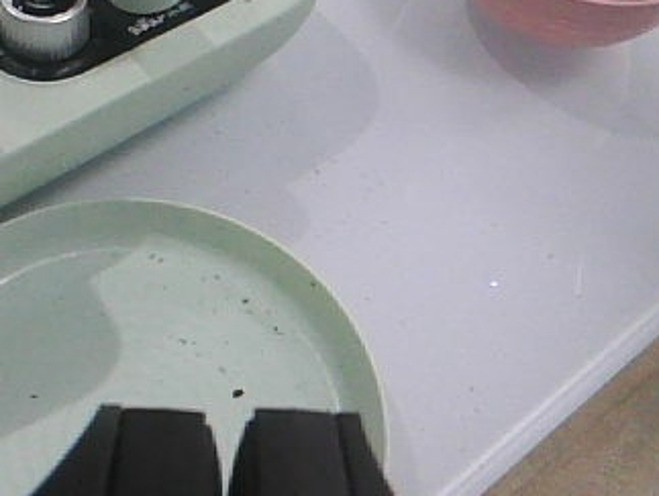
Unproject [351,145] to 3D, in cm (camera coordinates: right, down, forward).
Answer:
(1.0, -4.7, 46.2)

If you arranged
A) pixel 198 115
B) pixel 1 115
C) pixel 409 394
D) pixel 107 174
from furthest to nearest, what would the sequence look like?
pixel 198 115, pixel 107 174, pixel 409 394, pixel 1 115

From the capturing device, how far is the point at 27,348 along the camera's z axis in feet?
1.210

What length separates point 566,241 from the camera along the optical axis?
45.3 cm

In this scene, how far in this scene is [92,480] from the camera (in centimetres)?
9.5

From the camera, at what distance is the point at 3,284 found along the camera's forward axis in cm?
37.9

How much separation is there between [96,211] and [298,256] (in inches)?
3.44

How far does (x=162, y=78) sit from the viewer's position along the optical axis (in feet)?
1.266

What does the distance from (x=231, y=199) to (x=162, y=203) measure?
4.5 cm

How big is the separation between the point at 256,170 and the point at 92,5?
0.333ft

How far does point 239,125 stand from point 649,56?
8.61 inches

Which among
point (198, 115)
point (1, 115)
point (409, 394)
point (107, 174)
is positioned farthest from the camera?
point (198, 115)

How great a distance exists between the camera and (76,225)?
1.281 ft

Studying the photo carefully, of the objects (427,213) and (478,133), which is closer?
(427,213)

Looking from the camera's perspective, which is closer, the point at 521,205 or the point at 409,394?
the point at 409,394

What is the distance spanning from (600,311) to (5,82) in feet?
0.854

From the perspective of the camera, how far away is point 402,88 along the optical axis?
0.487 m

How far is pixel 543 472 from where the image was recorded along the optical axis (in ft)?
4.123

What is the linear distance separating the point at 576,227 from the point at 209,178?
0.164m

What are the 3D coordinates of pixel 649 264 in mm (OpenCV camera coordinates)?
(138, 7, 454)

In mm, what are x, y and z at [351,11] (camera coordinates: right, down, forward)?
(11, -120, 511)

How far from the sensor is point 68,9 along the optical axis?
1.205 feet
